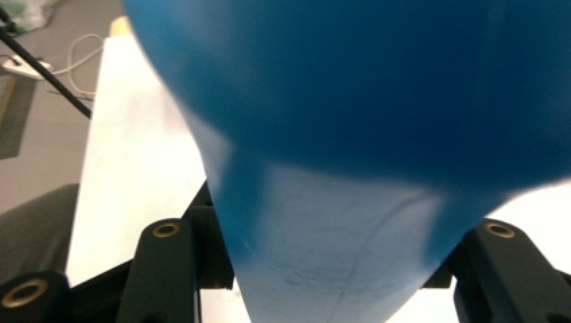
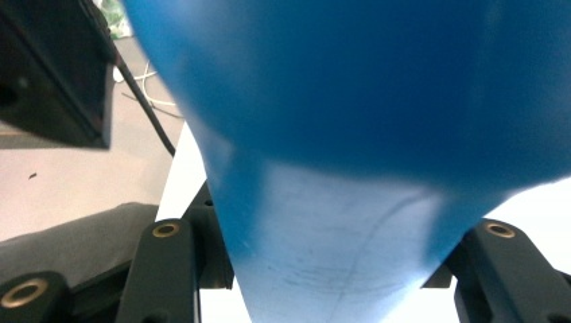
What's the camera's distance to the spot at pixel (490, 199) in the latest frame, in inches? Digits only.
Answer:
1.8
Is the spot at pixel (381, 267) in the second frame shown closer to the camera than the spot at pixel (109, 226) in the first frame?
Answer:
Yes
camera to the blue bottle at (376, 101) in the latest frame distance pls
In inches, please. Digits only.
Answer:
1.4
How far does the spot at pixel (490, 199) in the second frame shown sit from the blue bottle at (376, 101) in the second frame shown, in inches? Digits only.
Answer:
1.0
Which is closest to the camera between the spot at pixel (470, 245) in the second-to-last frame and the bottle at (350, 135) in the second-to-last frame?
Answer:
bottle at (350, 135) in the second-to-last frame
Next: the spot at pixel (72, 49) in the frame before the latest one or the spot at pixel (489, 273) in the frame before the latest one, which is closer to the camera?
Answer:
spot at pixel (489, 273) in the frame before the latest one
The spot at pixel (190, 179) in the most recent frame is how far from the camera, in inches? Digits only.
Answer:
14.0
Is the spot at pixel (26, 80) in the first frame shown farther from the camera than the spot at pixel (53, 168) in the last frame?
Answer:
Yes
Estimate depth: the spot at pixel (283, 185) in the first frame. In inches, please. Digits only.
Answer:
1.8
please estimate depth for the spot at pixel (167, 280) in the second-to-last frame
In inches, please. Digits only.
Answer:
2.2
